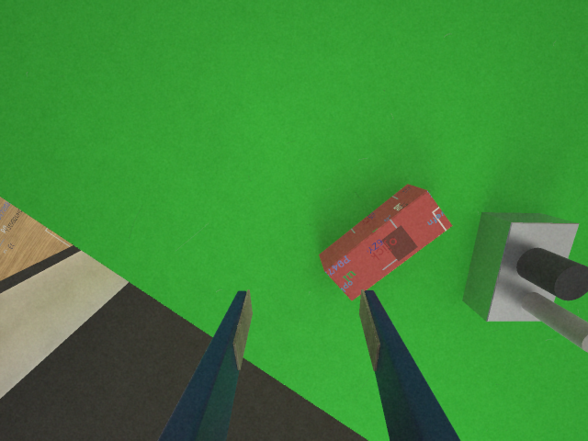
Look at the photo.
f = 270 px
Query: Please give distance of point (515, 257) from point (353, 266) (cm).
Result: 10.9
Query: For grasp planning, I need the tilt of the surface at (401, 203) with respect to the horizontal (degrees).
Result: 90
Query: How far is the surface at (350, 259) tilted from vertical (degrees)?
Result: 89
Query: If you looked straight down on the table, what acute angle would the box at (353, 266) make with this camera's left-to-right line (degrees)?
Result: 41
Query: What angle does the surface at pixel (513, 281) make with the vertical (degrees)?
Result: 90
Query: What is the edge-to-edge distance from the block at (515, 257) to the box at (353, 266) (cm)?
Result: 3.9
